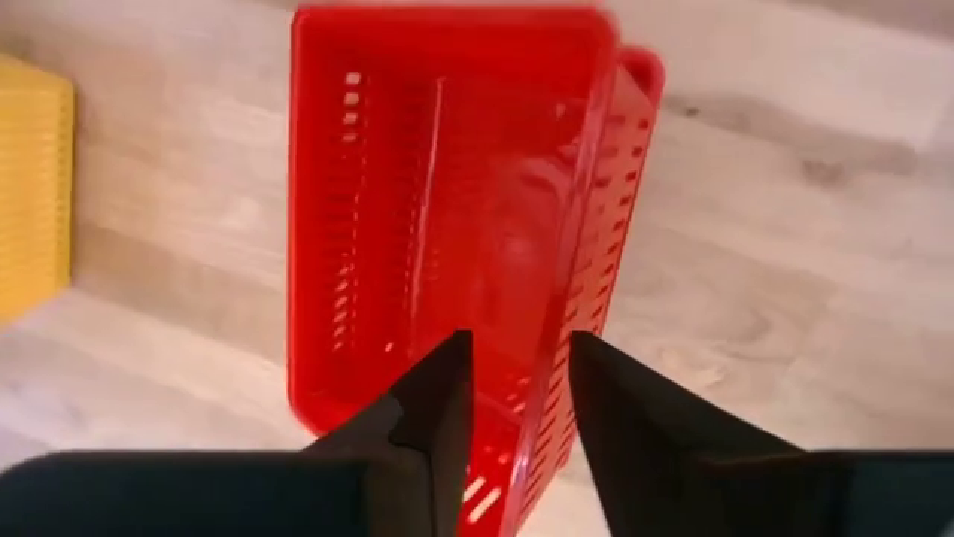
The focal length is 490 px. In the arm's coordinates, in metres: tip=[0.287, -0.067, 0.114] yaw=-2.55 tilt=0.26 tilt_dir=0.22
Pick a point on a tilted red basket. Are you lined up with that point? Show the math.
Tilted red basket: at (446, 209)
Where the gripper would land: (568, 249)
Gap right in the image: about -0.055 m
Gap up in the image: about 0.019 m
Image right, in the arm's axes = (cos(yaw), sin(yaw)) = (cos(-2.55), sin(-2.55)) = (-0.830, -0.558)
Image up, in the arm's axes = (-sin(yaw), cos(yaw)) = (0.558, -0.830)
Move = gap right * image right + gap up * image up = -0.055 * (-0.830, -0.558) + 0.019 * (0.558, -0.830) = (0.056, 0.015) m
New position = tip + move = (0.287, -0.067) + (0.056, 0.015) = (0.343, -0.052) m
Distance to move = sqrt(0.056^2 + 0.015^2) = 0.058 m
Lined up (within 0.02 m)? 0.058 >= 0.02, so no
